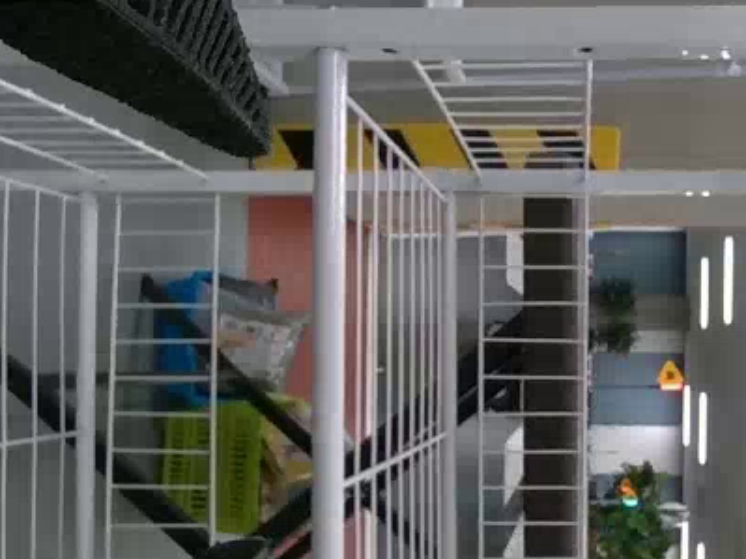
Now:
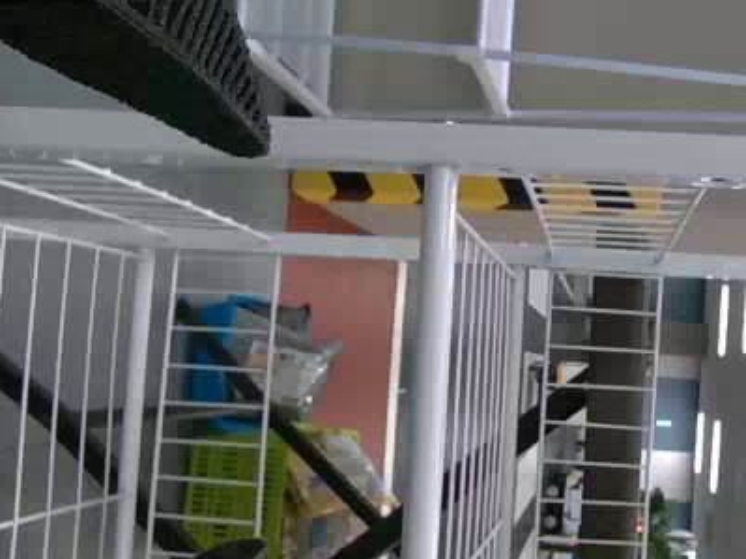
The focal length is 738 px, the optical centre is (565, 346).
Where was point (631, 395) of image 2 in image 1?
[564, 309]
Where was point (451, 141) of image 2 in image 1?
[340, 23]
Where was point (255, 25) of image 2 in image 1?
out of view
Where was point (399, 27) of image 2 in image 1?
[353, 2]
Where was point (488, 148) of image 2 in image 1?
[369, 28]
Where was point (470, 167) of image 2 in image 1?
[358, 48]
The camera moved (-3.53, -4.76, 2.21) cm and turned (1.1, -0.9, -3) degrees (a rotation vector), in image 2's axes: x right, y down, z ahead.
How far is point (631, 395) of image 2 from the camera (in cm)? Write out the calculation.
Same point in image 1: (564, 309)
Lens distortion: small
Corrected for the turn = (564, 309) rotated by (-1.1, 0.9, 3) degrees = (577, 323)
Disparity in y = 323 - 395 = -72 px
Pixels from centre = 323 - 346 = -23 px
Depth = (focal length × move down - pixels from centre × move ahead) / disparity = (738 × (-4.76) - (-23) × 2.21) / (-72) = (-3512.88 - (-50.83)) / (-72) = -3462.05 / (-72) = 48.1 cm
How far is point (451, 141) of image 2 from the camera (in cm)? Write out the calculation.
Same point in image 1: (340, 23)
Lens distortion: small
Corrected for the turn = (340, 23) rotated by (-1.1, 0.9, 3) degrees = (371, 30)
Disparity in y = 30 - 141 = -111 px
Pixels from centre = 30 - 346 = -316 px
Depth = (focal length × move down - pixels from centre × move ahead) / disparity = (738 × (-4.76) - (-316) × 2.21) / (-111) = (-3512.88 - (-698.36)) / (-111) = -2814.52 / (-111) = 25.4 cm
